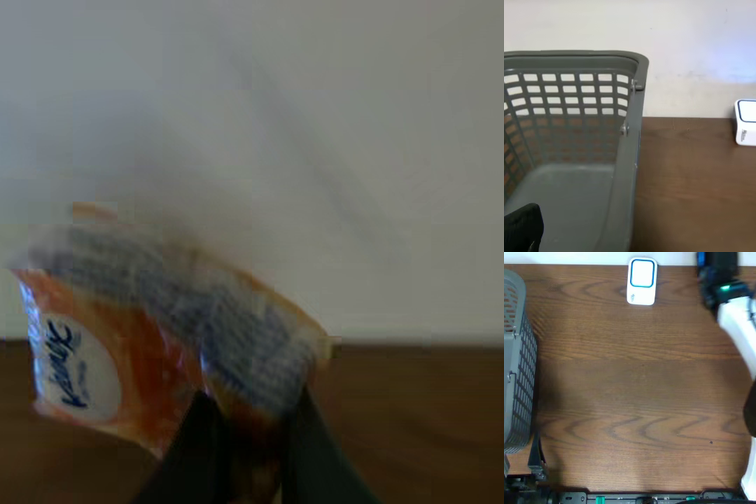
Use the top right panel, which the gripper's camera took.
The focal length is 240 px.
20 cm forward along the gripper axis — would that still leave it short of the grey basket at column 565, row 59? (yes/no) Yes.
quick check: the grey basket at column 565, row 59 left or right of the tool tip left
